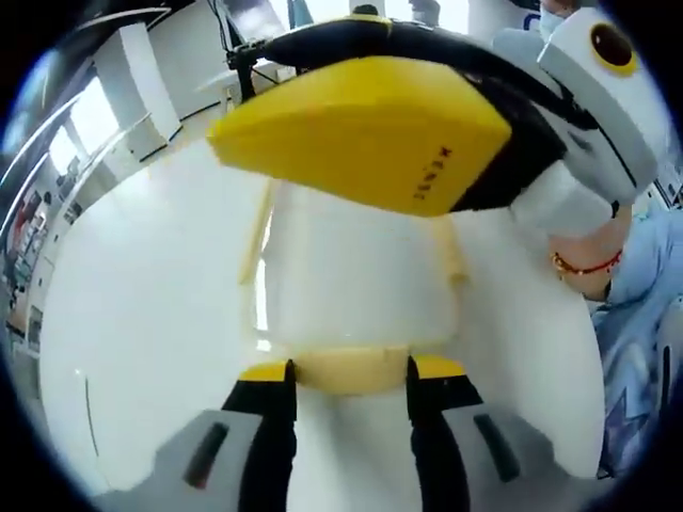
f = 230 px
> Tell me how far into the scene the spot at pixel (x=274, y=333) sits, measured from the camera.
133 millimetres
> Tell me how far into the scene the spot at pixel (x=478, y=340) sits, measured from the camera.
119 millimetres
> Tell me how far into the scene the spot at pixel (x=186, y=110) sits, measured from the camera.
2733 millimetres
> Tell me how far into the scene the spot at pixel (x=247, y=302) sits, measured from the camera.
146 millimetres
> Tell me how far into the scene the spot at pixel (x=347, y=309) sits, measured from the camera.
139 millimetres
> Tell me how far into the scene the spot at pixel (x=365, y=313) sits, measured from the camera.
137 millimetres
